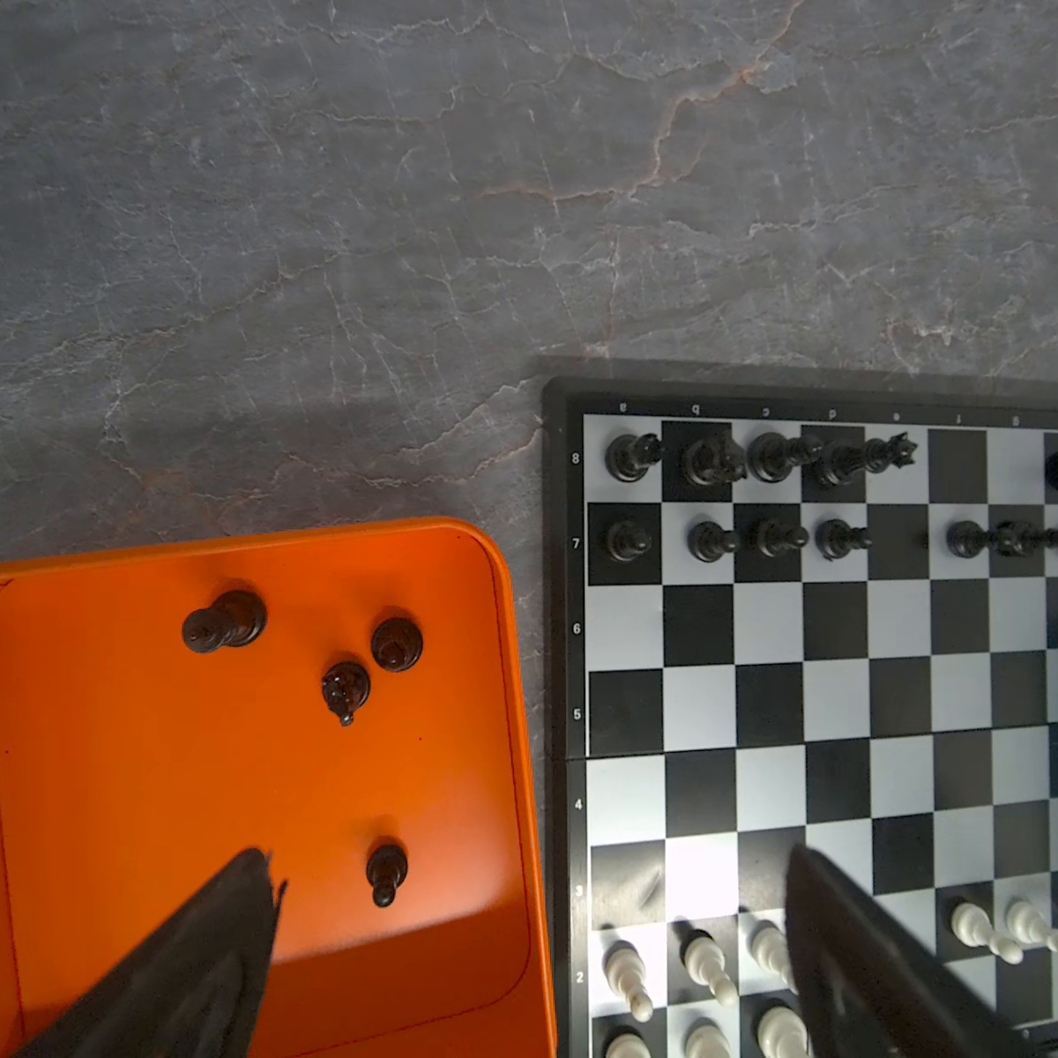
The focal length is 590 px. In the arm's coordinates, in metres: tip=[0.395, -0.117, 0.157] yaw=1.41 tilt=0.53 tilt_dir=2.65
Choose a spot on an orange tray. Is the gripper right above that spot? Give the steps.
Orange tray: pixel (104, 778)
Where the gripper would land: (459, 687)
Gap right in the picture: about -0.130 m
Gap up in the picture: about -0.025 m
Picture right, in the arm's axes = (cos(yaw), sin(yaw)) = (cos(1.41), sin(1.41)) = (0.160, 0.987)
Picture up, in the arm's axes = (-sin(yaw), cos(yaw)) = (-0.987, 0.160)
Move = gap right * picture right + gap up * picture up = -0.130 * (0.160, 0.987) + (-0.025) * (-0.987, 0.160) = (0.004, -0.132) m
New position = tip + move = (0.395, -0.117) + (0.004, -0.132) = (0.399, -0.249) m
Distance to move = sqrt(0.004^2 + (-0.132)^2) = 0.132 m
Lined up (within 0.02 m)? 0.132 >= 0.02, so no
